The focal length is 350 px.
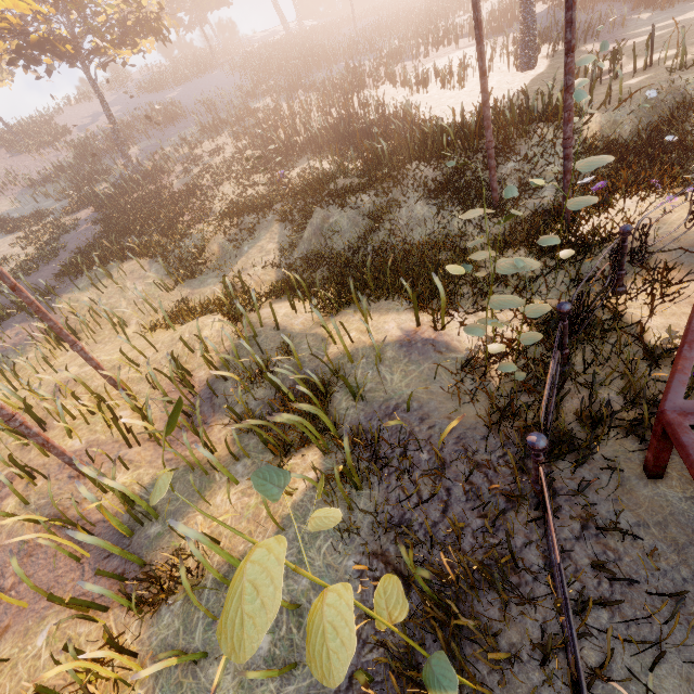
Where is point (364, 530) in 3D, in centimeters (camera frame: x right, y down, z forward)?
(20, 208, 393)

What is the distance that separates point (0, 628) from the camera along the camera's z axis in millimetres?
4547

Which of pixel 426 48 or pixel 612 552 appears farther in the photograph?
pixel 426 48

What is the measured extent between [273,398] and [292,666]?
12.7 feet

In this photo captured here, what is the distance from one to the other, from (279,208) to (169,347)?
6663 mm

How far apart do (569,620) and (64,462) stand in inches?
277

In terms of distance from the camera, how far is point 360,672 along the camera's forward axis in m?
2.66

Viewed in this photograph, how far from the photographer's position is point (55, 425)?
24.0 ft

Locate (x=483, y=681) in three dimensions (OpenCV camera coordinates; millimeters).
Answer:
(1046, 2570, 2666)

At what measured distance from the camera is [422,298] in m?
6.91

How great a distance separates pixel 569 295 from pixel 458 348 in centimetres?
208

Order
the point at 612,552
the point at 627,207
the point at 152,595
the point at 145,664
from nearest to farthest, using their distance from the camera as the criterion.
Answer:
the point at 612,552 < the point at 145,664 < the point at 152,595 < the point at 627,207

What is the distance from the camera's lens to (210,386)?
6.72 metres

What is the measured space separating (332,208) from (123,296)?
8649 mm

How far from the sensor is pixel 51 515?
552cm

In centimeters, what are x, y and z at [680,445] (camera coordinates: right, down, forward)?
(258, 76, 269)

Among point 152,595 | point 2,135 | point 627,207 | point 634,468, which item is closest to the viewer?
point 634,468

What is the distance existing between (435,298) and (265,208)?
902 centimetres

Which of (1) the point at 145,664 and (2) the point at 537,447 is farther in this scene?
(1) the point at 145,664

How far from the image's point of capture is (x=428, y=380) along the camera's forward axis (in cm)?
547

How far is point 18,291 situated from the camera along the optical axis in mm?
6152

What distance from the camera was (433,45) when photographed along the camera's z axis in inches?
1003

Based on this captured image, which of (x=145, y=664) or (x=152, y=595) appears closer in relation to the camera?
(x=145, y=664)
